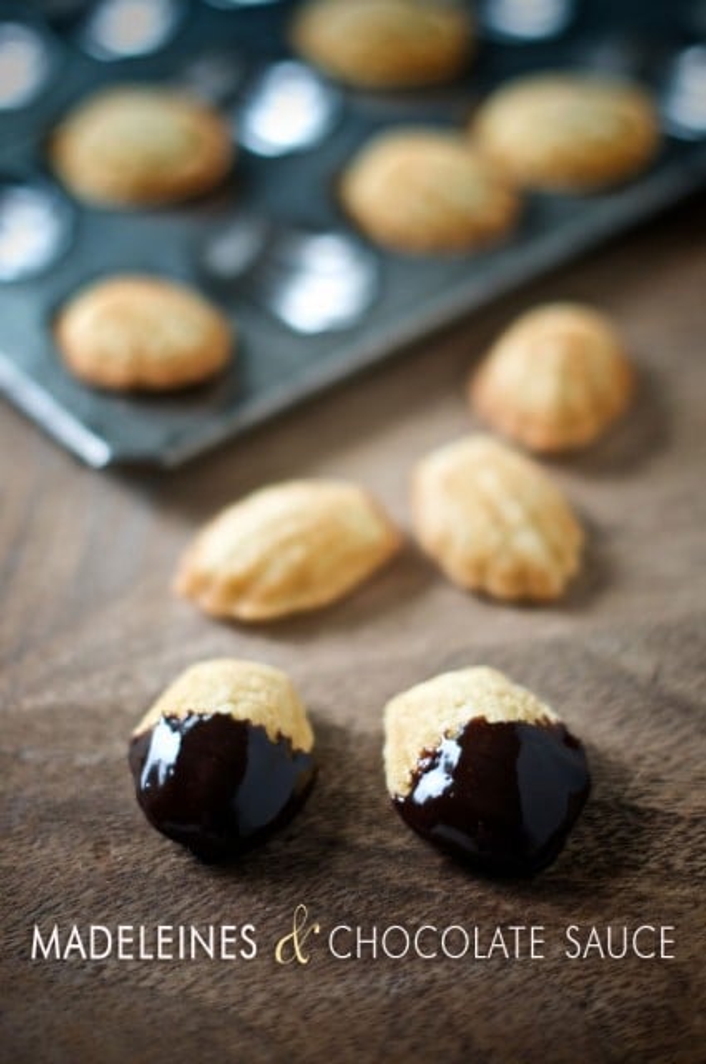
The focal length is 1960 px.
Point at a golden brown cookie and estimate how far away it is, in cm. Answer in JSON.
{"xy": [286, 551], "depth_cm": 37.7}
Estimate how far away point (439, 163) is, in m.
0.46
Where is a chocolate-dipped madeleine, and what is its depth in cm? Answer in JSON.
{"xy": [484, 770], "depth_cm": 32.7}
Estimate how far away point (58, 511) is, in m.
0.40
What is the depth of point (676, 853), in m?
0.33
